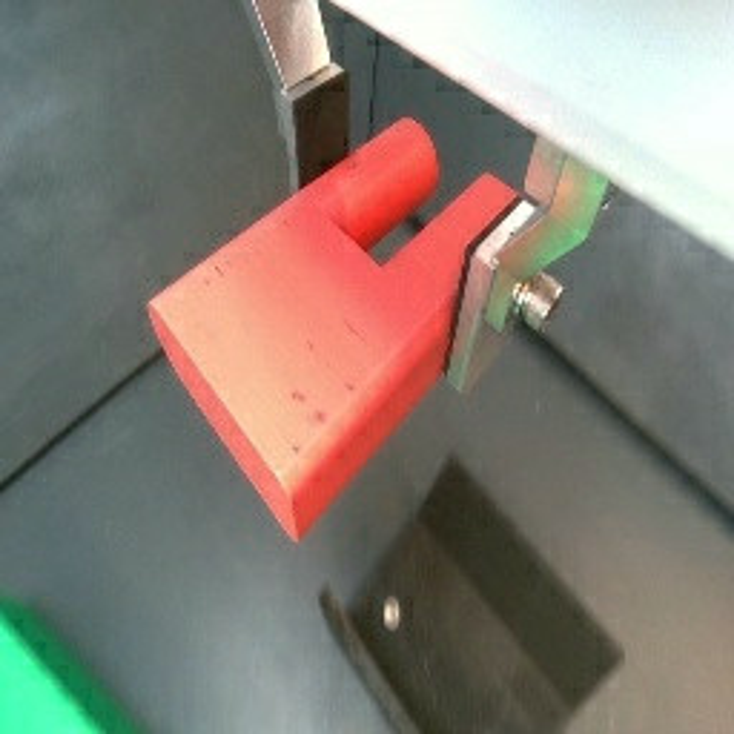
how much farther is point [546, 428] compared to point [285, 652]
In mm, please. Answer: Around 55 mm
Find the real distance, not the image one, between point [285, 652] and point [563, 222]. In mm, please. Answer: Around 244 mm
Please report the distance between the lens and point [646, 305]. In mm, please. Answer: Around 308 mm
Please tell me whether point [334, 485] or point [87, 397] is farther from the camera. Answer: Point [87, 397]
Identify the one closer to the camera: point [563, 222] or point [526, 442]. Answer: Point [563, 222]
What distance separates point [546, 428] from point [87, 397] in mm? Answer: Around 338 mm
